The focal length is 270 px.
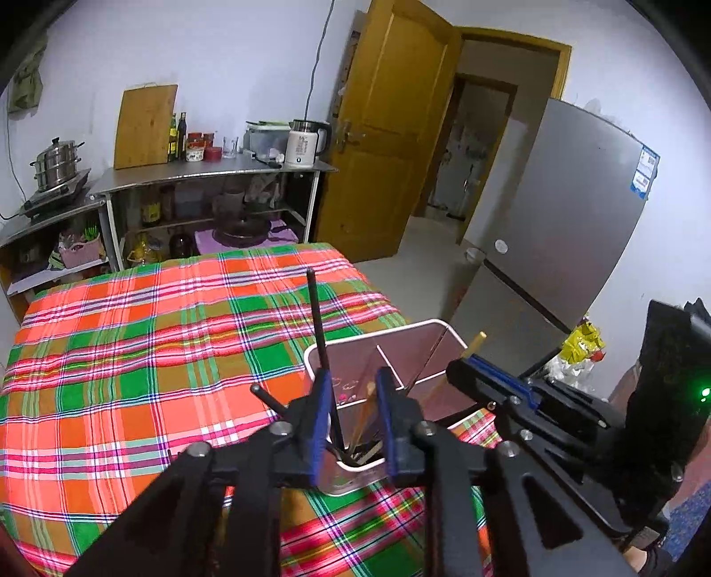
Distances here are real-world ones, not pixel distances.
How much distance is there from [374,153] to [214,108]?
955 millimetres

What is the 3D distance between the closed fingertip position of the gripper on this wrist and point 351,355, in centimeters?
10.1

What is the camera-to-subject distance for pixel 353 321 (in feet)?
1.431

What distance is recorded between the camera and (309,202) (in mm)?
1352

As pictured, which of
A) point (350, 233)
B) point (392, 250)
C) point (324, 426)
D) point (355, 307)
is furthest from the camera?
point (392, 250)

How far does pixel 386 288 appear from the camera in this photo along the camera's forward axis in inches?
71.85

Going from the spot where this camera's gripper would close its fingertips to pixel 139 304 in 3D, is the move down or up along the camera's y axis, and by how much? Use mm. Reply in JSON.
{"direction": "up", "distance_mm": 36}

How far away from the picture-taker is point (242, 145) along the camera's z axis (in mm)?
1266

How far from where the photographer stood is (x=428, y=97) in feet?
4.381

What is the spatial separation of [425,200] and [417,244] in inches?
39.34

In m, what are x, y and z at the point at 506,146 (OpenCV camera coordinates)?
(1.534, -1.571, 2.050)

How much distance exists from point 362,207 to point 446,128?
205.6 centimetres

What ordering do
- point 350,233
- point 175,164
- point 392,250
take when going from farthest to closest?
point 392,250 > point 350,233 > point 175,164

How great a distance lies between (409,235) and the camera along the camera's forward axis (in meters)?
2.682

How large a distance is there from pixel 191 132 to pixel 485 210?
2.687 metres

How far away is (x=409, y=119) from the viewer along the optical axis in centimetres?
138.8

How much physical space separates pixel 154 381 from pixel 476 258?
2770 mm

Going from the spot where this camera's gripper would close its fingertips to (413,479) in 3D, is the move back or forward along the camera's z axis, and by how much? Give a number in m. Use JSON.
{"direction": "back", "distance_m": 0.065}

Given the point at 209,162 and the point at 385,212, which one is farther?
the point at 385,212

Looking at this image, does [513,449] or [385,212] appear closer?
[513,449]

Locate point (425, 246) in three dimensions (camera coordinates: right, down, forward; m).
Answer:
(0.723, -0.578, 2.562)

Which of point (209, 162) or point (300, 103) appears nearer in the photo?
point (209, 162)

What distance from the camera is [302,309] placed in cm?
42.9

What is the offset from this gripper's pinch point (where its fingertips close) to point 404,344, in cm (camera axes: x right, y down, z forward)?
(5.0, 0.2, 12.3)

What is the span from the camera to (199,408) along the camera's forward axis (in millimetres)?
264

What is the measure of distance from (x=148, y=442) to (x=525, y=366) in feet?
3.923

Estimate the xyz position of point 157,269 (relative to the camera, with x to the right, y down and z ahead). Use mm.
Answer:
(-378, -71, 435)
